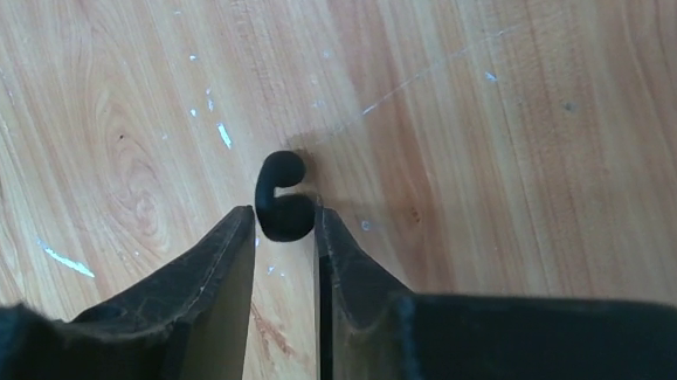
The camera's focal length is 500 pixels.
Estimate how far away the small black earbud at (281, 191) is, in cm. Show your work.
True size ≈ 2.7 cm
Endpoints: (273, 153), (292, 240)
Size in the image = √((292 − 273)² + (240 − 153)²) = 89 px
Distance from the camera = focal length × true size / size in the image = 500 × 2.7 / 89 = 15.2 cm
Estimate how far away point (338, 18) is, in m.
0.14
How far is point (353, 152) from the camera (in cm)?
14.9
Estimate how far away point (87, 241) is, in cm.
20.8
